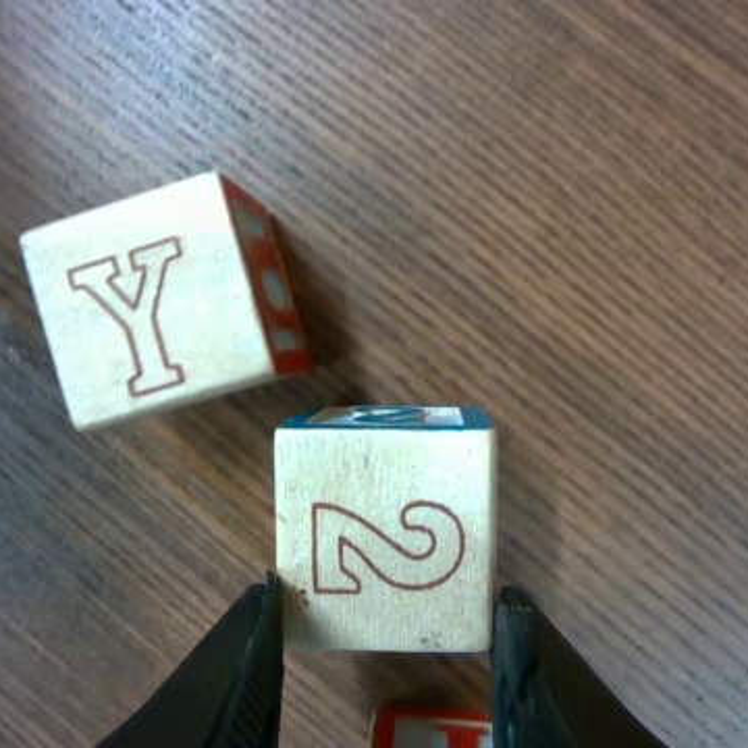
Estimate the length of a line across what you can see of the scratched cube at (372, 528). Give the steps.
Actual size ≈ 2.9 cm
Edge pixels: (277, 528), (495, 528)
Apparent size = 495 − 277 = 218 px
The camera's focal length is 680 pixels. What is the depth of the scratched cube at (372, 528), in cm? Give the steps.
Distance from the camera = focal length × actual size / apparent size = 680 × 2.9 / 218 = 9.0 cm
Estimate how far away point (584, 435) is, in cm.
11.8
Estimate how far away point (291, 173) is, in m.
0.120
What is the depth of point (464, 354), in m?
0.119
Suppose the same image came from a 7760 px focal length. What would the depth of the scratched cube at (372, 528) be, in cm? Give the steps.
Distance from the camera = focal length × actual size / apparent size = 7760 × 2.9 / 218 = 103.2 cm
